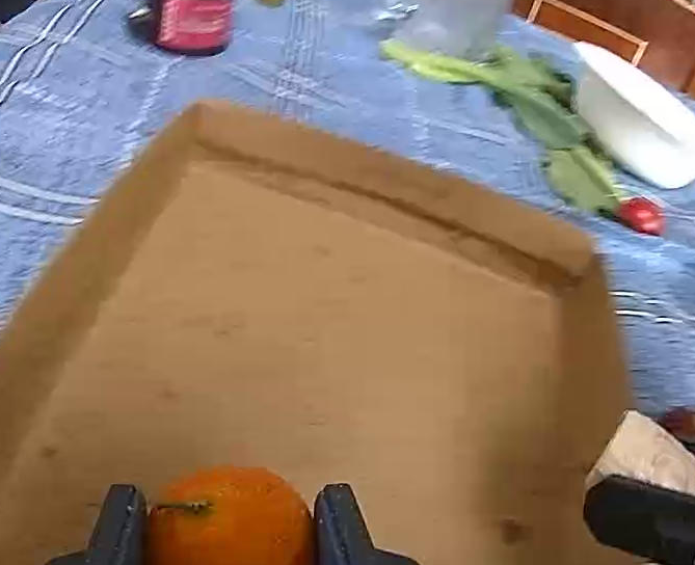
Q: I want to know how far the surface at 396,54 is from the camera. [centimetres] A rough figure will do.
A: 45 cm, roughly.
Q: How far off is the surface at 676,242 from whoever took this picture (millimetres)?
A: Maybe 410 mm.
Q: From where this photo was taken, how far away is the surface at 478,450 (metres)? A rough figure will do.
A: It's about 0.23 m away.
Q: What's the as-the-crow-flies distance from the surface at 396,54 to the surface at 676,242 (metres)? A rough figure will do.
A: They're about 0.24 m apart.
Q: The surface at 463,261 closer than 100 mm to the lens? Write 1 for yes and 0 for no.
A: 0
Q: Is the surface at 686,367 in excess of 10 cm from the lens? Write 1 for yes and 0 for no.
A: 1
